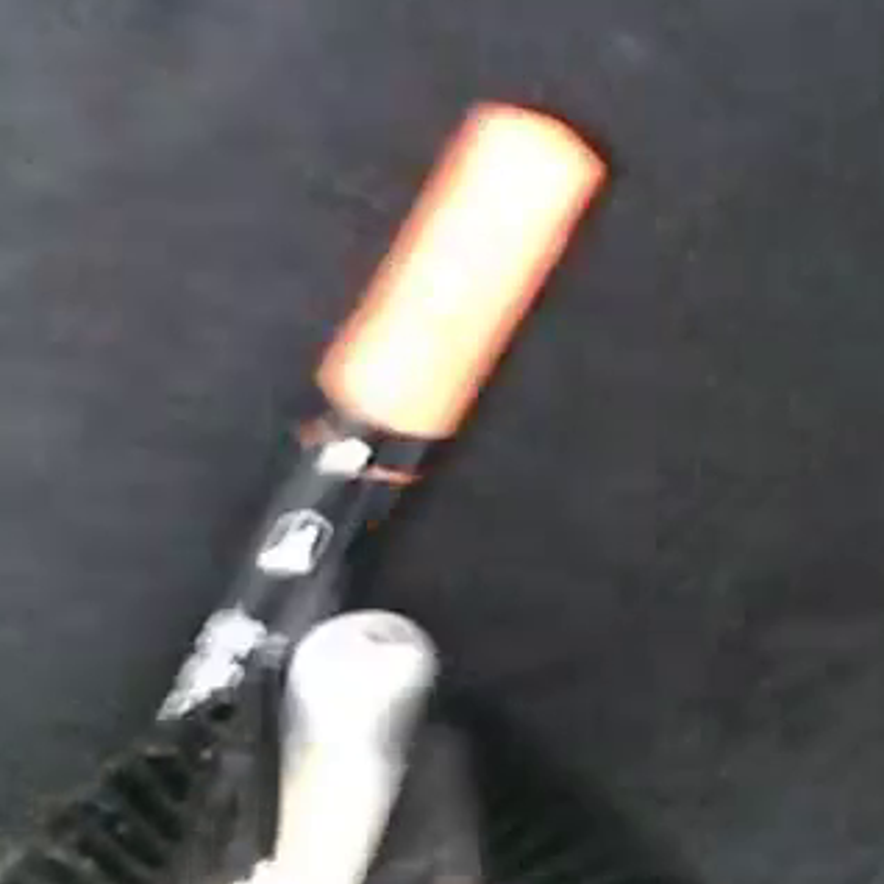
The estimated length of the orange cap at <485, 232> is 3cm.
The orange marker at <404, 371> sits 11cm from the camera.
